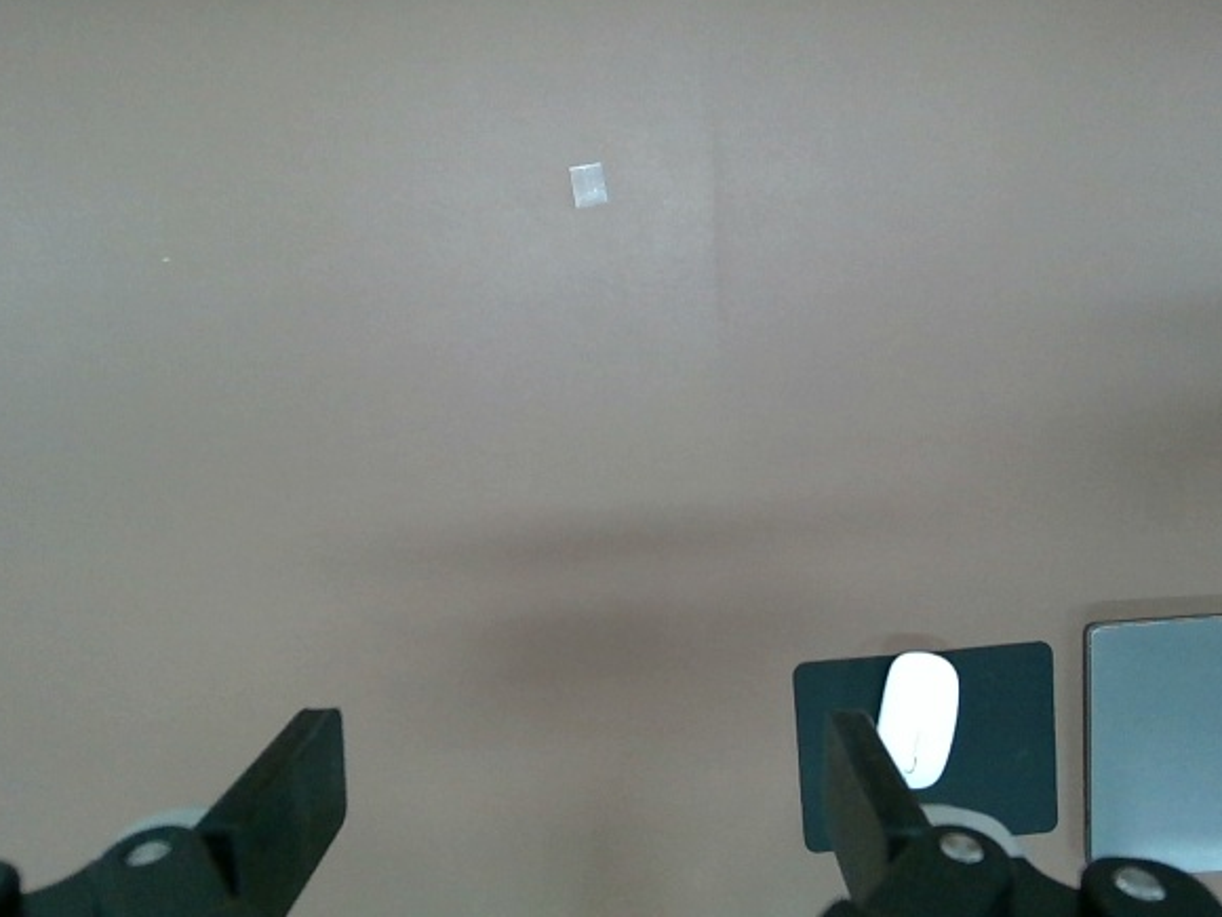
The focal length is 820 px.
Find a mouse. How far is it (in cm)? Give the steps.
Pixel: (917, 715)
Edges: (879, 712), (955, 728)
Size in pixels = sqrt((955 - 879)^2 + (728 - 712)^2) = 78 px
Actual size ≈ 6.2 cm
Depth = focal length * actual size / size in pixels = 820 * 6.2 / 78 = 65.2 cm
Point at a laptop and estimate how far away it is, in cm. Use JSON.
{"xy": [1193, 700], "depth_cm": 64.7}
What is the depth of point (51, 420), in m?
0.63
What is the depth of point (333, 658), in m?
0.65
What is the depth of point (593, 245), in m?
0.61
